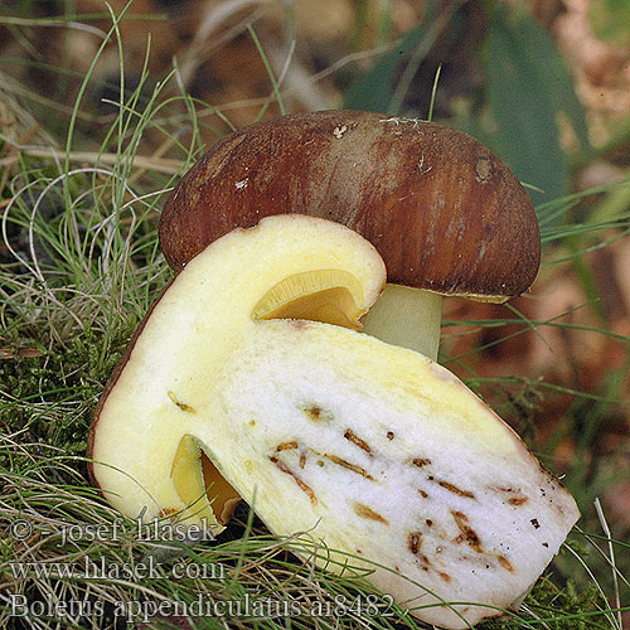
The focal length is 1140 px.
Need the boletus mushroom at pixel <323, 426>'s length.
11.4 cm
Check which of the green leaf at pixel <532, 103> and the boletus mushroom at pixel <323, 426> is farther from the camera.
the green leaf
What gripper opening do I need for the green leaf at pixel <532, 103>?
3.7 cm
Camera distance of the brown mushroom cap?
28.3 cm
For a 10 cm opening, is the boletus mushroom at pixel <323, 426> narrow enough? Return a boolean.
true
